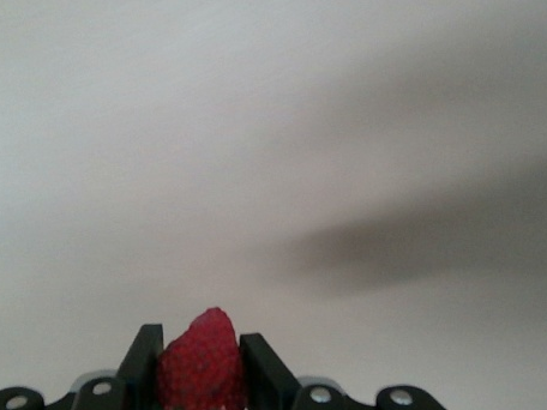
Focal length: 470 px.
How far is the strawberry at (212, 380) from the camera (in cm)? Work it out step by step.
Real size ≈ 2.6 cm
Edges: (156, 380), (244, 380)
Size in the image = 244 - 156 = 88 px
Distance = focal length × real size / size in the image = 470 × 2.6 / 88 = 13.9 cm
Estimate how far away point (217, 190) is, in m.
0.247
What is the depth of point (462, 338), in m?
0.235
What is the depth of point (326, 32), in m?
0.211
